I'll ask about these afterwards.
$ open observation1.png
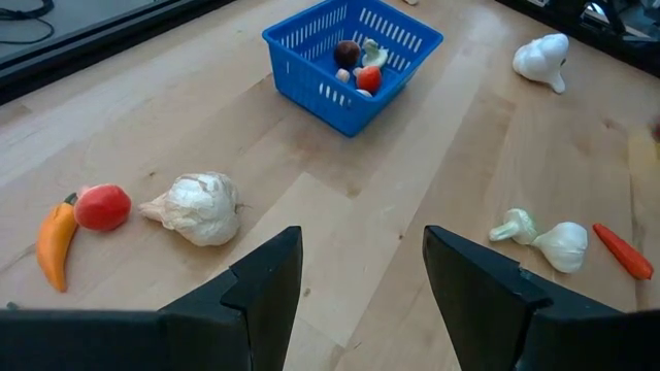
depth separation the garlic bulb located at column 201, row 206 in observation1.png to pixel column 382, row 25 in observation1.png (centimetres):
17
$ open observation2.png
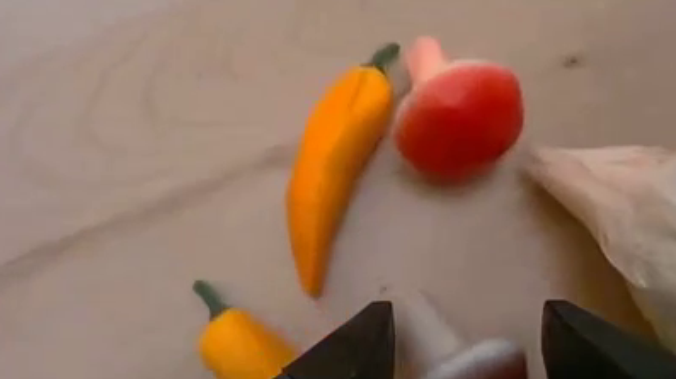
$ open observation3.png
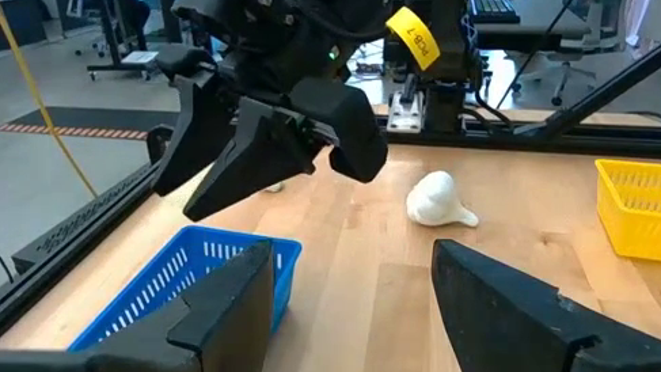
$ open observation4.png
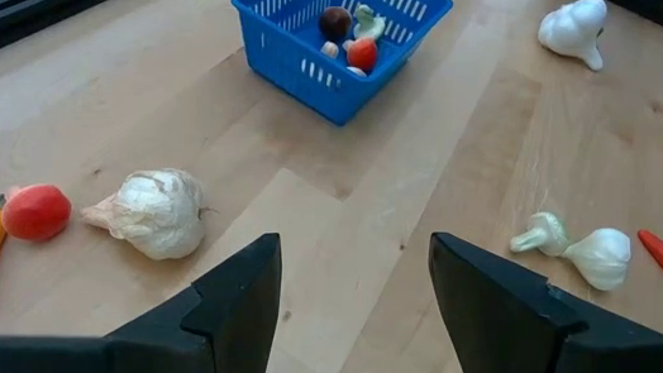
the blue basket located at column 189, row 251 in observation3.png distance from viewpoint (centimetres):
39
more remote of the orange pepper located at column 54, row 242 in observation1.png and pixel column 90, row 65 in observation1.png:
pixel column 90, row 65 in observation1.png
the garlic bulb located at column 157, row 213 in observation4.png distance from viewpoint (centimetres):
18
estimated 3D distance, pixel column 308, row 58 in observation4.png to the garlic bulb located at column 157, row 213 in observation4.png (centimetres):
14
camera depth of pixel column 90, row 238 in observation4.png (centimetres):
21
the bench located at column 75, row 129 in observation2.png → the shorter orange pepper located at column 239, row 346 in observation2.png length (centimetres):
7
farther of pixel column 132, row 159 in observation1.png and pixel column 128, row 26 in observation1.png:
pixel column 128, row 26 in observation1.png
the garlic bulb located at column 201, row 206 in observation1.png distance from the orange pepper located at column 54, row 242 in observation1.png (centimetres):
9
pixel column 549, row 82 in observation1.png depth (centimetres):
43
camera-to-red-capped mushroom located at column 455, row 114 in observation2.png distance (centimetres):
11
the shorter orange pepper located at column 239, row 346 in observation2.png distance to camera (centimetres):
11
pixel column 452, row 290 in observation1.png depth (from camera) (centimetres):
9
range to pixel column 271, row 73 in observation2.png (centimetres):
14
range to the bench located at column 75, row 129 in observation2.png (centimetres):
14
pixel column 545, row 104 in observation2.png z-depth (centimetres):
14
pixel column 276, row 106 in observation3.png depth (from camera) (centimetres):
24
